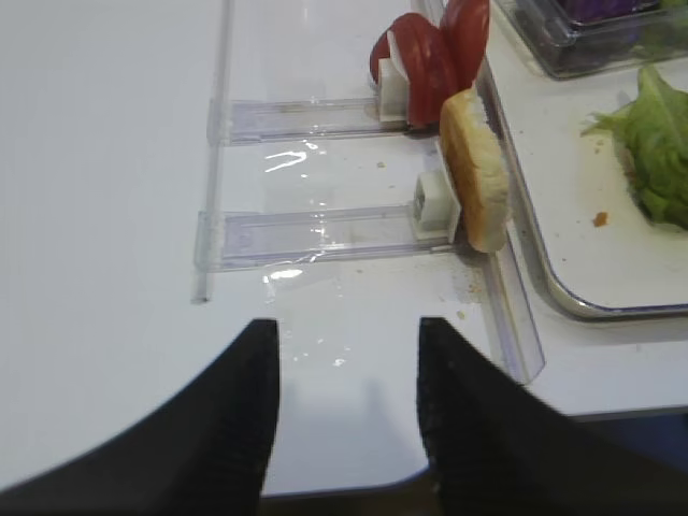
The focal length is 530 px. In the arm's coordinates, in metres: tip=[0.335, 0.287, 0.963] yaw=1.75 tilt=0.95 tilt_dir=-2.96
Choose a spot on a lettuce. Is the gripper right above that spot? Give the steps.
Lettuce: pixel (650, 126)
Spot straight below the gripper: (345, 472)
Offset right in the image ~ 0.194 m
Offset up in the image ~ 0.196 m
Image right, in the arm's axes = (cos(yaw), sin(yaw)) = (cos(1.75), sin(1.75)) = (-0.178, 0.984)
Image up, in the arm's axes = (-sin(yaw), cos(yaw)) = (-0.984, -0.178)
Move = offset right * image right + offset up * image up = 0.194 * (-0.178, 0.984) + 0.196 * (-0.984, -0.178) = (-0.227, 0.156) m
New position = tip + move = (0.335, 0.287) + (-0.227, 0.156) = (0.108, 0.443) m
Distance to move = sqrt((-0.227)**2 + 0.156**2) = 0.275 m
Lined up (within 0.02 m)? 0.275 >= 0.02, so no
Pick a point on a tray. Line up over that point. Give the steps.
Tray: pixel (625, 268)
Spot straight below the gripper: (345, 472)
Offset right in the image ~ 0.164 m
Offset up in the image ~ 0.109 m
Image right, in the arm's axes = (cos(yaw), sin(yaw)) = (cos(1.75), sin(1.75)) = (-0.178, 0.984)
Image up, in the arm's axes = (-sin(yaw), cos(yaw)) = (-0.984, -0.178)
Move = offset right * image right + offset up * image up = 0.164 * (-0.178, 0.984) + 0.109 * (-0.984, -0.178) = (-0.136, 0.142) m
New position = tip + move = (0.335, 0.287) + (-0.136, 0.142) = (0.199, 0.429) m
Distance to move = sqrt((-0.136)**2 + 0.142**2) = 0.197 m
Lined up before moving (within 0.02 m)? 0.197 >= 0.02, so no
